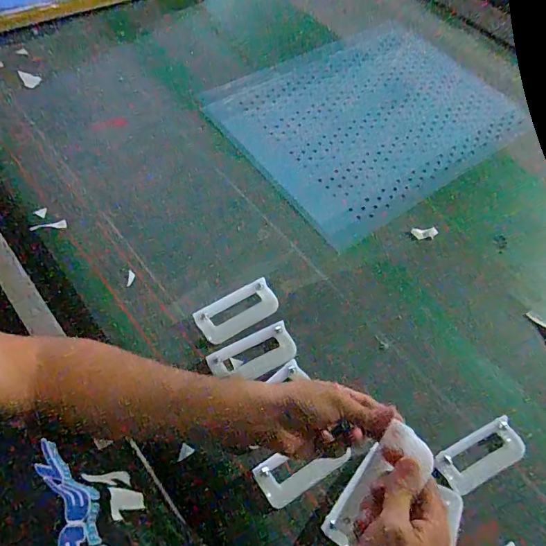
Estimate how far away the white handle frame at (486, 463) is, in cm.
55.0
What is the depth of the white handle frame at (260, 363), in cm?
60.2
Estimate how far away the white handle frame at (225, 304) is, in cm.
63.5
